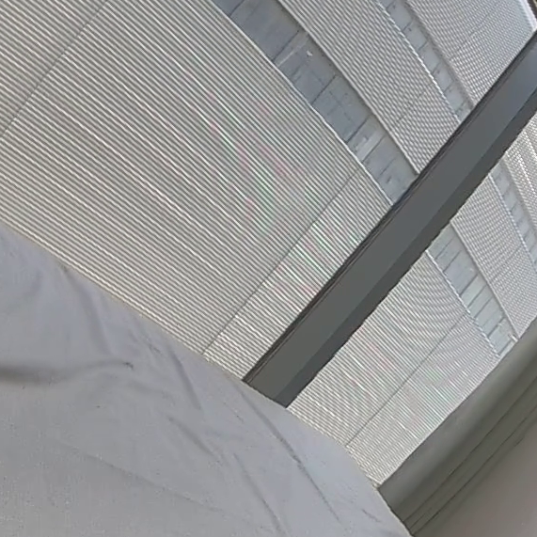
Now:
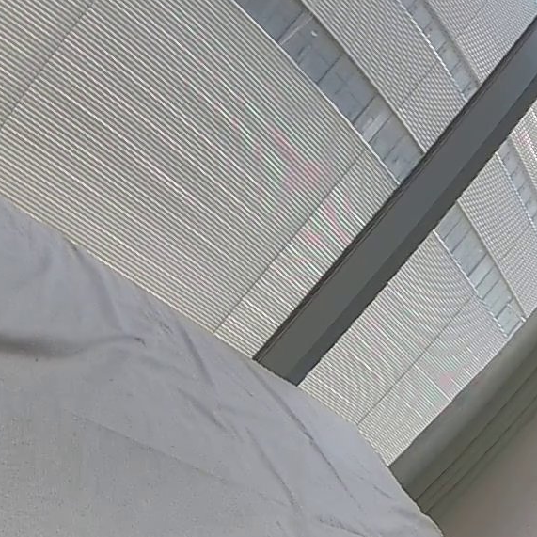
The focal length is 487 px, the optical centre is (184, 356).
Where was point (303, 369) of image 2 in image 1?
[293, 390]
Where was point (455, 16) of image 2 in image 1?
[450, 39]
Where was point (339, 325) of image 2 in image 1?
[330, 345]
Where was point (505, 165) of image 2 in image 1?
[497, 186]
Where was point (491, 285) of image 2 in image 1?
[483, 304]
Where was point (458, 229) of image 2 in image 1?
[450, 249]
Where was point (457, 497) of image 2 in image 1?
[445, 519]
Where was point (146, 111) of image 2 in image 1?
[141, 130]
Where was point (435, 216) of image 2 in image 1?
[428, 236]
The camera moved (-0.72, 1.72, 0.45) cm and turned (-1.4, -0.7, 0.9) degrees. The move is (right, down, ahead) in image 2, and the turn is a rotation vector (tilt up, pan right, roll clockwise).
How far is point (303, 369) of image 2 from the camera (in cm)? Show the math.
Same point in image 1: (293, 390)
Lens distortion: small
With the camera's turn undone = (293, 390) rotated by (1.4, 0.7, -0.9) degrees = (300, 376)
Shift in y = 376 − 369 = 7 px, too small to triangulate
Depth ≈ 146.5 cm
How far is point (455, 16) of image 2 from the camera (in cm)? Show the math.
Same point in image 1: (450, 39)
Lens distortion: too large to triangulate
Depth ≈ 115.8 cm
